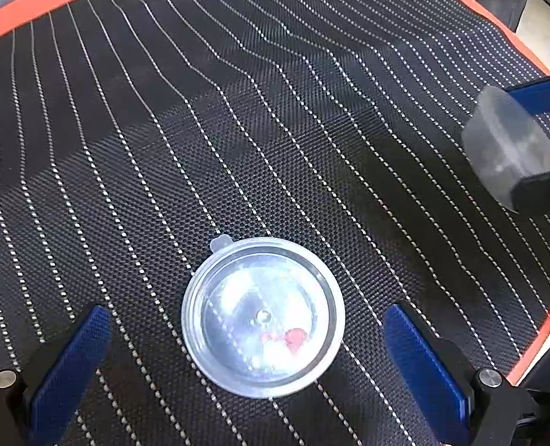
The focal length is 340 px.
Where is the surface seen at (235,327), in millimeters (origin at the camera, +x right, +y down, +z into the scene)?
(-14, 39, 121)

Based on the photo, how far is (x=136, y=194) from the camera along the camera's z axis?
15.7cm

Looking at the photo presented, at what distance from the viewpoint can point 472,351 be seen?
145 mm

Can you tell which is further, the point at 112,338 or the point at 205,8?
the point at 205,8

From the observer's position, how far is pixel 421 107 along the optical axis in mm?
210

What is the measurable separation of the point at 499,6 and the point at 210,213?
5.422ft

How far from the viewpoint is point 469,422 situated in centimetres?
6.0

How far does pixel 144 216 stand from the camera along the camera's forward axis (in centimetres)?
15.4

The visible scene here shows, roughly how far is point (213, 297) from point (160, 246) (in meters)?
0.04

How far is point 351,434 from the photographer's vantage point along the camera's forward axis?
0.12m

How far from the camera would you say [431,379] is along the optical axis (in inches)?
3.08

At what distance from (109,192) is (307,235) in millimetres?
100

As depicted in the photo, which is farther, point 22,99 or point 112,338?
point 22,99

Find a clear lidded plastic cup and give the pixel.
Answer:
(263, 317)

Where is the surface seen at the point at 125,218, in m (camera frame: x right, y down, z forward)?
(-0.072, -0.002, 0.151)

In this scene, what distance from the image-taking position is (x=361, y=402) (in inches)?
5.15

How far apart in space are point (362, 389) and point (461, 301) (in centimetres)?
7.0

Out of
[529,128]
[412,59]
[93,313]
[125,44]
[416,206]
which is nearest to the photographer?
[93,313]

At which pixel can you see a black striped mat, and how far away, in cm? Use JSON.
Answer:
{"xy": [243, 89], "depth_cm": 18.7}
